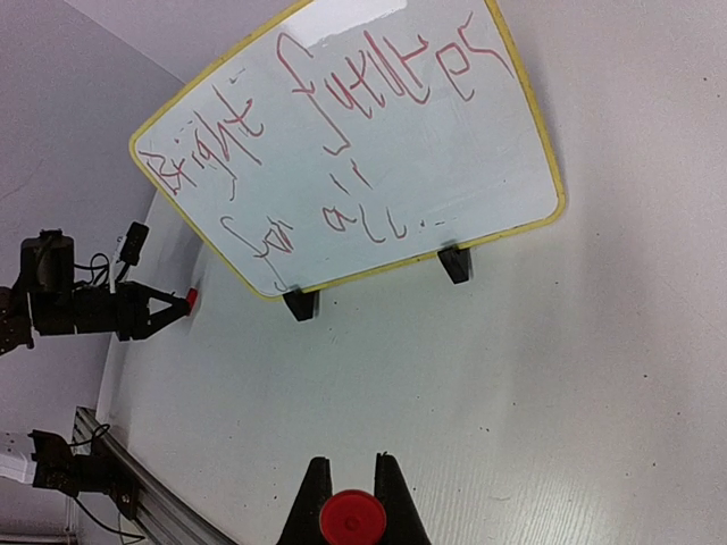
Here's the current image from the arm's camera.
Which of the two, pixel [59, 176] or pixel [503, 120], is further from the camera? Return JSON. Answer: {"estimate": "pixel [59, 176]"}
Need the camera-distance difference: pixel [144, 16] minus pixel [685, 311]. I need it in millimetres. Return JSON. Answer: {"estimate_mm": 377}
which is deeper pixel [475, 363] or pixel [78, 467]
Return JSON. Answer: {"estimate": "pixel [78, 467]"}
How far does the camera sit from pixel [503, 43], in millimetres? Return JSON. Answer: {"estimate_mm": 179}
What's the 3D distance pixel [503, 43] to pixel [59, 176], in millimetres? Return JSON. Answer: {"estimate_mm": 764}
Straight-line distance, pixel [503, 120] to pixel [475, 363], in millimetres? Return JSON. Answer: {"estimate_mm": 175}
